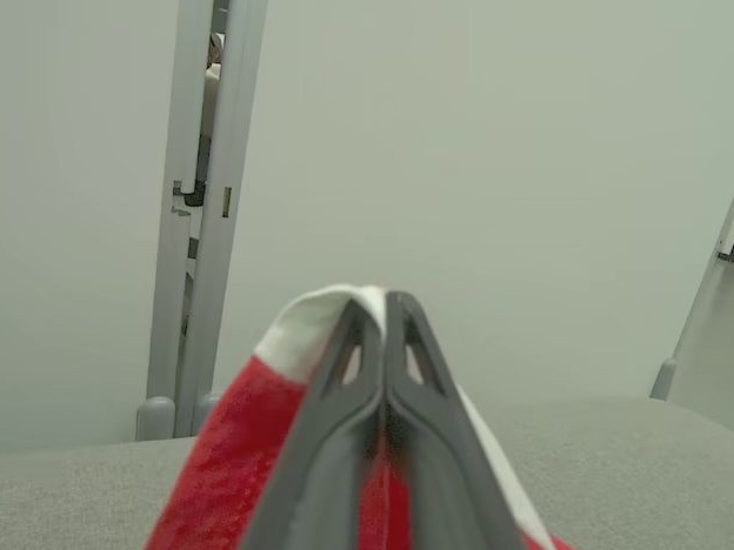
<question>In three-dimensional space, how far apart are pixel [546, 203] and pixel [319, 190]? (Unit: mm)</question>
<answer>approx 376 mm</answer>
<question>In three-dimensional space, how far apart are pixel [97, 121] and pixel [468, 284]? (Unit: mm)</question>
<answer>approx 540 mm</answer>
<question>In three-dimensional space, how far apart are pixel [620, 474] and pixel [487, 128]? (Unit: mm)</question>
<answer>approx 478 mm</answer>
